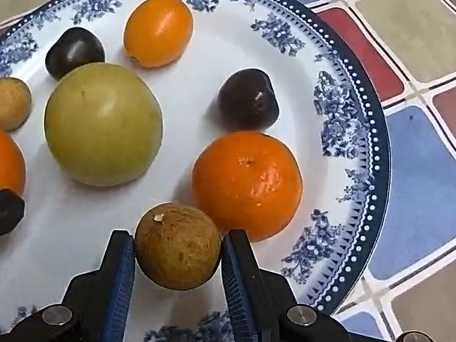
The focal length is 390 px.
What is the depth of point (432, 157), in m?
0.15
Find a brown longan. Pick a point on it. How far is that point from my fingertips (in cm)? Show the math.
Where the fingertips would meet: at (180, 244), depth ~ 12.9 cm
Brown longan: at (178, 245), depth ~ 11.1 cm
Forward = object depth - fingertip depth = 11.1 - 12.9 = -1.8 cm
Right of the fingertips ~ -0.1 cm
Down from the fingertips ~ -0.5 cm
Total distance = sqrt(forward**2 + right**2 + down**2) = sqrt((-1.8)**2 + (-0.1)**2 + (-0.5)**2) = 1.9 cm
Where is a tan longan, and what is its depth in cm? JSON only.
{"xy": [6, 103], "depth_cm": 17.4}
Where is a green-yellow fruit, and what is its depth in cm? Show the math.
Pixel: (102, 123)
Edge pixels: (69, 72), (137, 178)
Size in the image = sqrt((137 - 69)**2 + (178 - 72)**2) = 126 px
Actual size ~ 4.9 cm
Depth = focal length * actual size / size in the image = 390 * 4.9 / 126 = 15.2 cm
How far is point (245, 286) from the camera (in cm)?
9.1
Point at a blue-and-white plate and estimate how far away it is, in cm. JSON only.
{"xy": [350, 105], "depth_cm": 15.9}
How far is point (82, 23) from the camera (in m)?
0.21
